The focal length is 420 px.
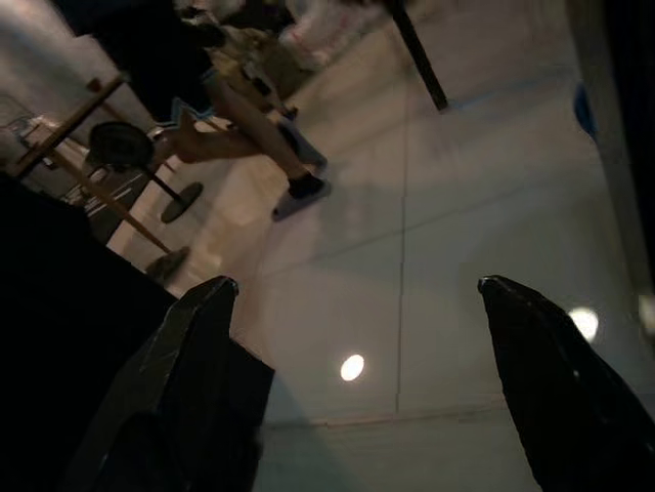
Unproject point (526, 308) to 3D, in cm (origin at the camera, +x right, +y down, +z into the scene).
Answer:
(4.2, 1.4, 9.0)

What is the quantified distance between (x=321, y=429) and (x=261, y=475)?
17.3 centimetres

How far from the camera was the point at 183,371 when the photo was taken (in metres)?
0.075

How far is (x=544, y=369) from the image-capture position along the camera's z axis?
81 mm

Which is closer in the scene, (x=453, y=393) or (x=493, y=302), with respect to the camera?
(x=493, y=302)

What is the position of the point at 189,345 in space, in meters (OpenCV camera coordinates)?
(-0.027, 0.019, 0.079)

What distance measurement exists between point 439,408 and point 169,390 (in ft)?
2.726

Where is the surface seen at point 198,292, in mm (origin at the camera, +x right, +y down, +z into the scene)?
(-30, 11, 94)

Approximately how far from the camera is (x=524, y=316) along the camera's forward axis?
0.090 metres

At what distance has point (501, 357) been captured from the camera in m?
0.101

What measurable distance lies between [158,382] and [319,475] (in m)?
0.896

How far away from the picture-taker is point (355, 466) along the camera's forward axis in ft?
2.698

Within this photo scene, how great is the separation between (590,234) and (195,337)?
0.925m

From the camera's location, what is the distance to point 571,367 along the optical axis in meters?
0.074

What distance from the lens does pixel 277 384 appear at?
1.109m

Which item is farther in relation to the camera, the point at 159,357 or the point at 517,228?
the point at 517,228

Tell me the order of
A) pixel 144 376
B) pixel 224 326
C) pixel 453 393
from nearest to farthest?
1. pixel 144 376
2. pixel 224 326
3. pixel 453 393

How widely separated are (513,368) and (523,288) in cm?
1.9

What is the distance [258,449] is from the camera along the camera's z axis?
0.996 meters

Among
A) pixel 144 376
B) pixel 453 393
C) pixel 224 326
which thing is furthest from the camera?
pixel 453 393

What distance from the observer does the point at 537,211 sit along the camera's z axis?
93.4 cm

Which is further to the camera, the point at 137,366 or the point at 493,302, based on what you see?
the point at 493,302
